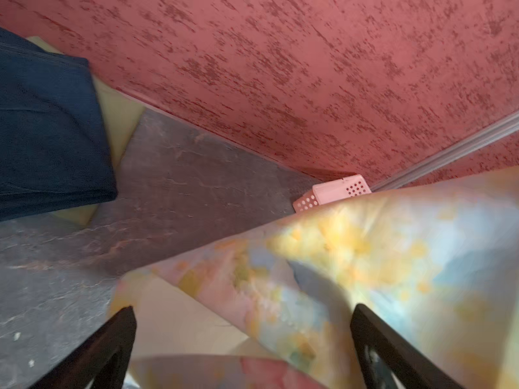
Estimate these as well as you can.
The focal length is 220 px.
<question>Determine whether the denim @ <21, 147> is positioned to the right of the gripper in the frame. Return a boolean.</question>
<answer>false</answer>
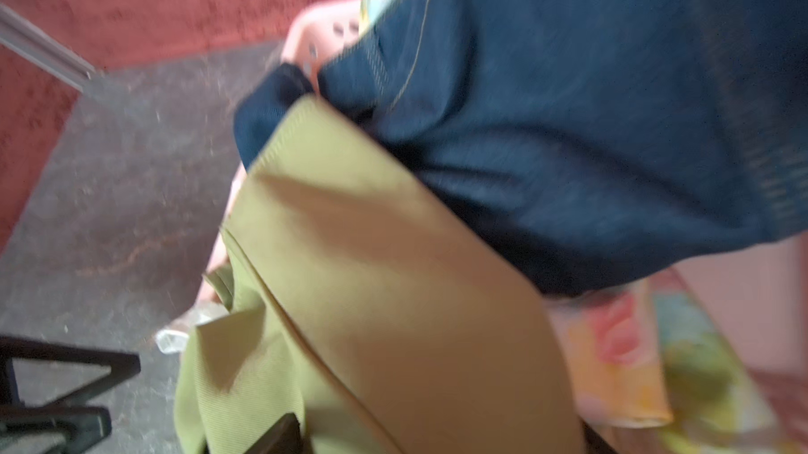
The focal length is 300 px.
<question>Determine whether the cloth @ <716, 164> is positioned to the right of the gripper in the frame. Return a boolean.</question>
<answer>true</answer>
